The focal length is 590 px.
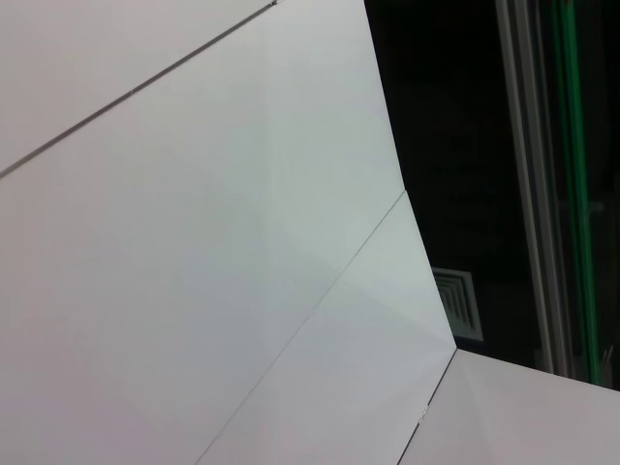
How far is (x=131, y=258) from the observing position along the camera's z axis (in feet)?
1.924

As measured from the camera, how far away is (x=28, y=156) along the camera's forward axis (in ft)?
1.619

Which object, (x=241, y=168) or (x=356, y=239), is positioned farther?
(x=356, y=239)

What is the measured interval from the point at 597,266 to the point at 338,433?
184.8 cm

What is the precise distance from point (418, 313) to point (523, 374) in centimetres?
23.4

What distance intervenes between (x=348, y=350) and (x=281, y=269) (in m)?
0.215

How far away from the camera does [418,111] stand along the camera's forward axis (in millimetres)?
2272

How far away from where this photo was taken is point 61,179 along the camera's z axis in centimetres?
51.9

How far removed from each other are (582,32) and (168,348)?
1.683 metres

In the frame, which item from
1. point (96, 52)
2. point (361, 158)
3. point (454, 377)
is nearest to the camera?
point (96, 52)

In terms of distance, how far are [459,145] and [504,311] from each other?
0.885 m

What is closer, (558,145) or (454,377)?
(454,377)

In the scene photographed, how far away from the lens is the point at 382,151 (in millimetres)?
914

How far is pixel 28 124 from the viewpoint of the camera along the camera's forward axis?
48.9cm

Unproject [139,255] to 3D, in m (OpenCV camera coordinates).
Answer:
(-0.164, 0.020, 0.593)

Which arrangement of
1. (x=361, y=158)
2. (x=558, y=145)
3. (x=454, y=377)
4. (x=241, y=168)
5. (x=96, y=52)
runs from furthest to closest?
1. (x=558, y=145)
2. (x=454, y=377)
3. (x=361, y=158)
4. (x=241, y=168)
5. (x=96, y=52)

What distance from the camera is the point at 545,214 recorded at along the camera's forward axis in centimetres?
221.2

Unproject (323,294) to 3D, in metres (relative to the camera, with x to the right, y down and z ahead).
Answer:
(0.028, 0.084, 0.844)

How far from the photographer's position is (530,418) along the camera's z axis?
1.041 metres

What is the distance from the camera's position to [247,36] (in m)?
0.660

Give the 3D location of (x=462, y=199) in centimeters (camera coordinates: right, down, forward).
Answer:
(65.0, -14.8, 242.2)

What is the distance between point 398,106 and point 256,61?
1.722m

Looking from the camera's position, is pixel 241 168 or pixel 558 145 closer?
pixel 241 168
